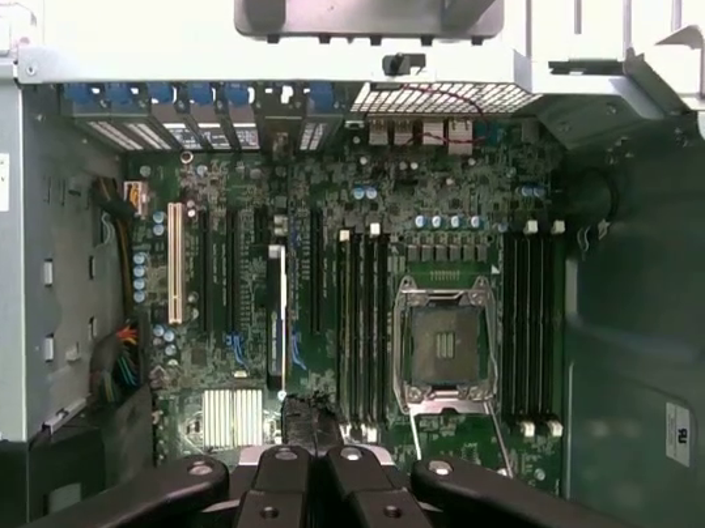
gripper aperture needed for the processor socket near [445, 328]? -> 76 mm
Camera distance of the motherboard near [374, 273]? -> 380 mm
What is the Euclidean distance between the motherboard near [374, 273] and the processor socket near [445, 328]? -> 67 mm
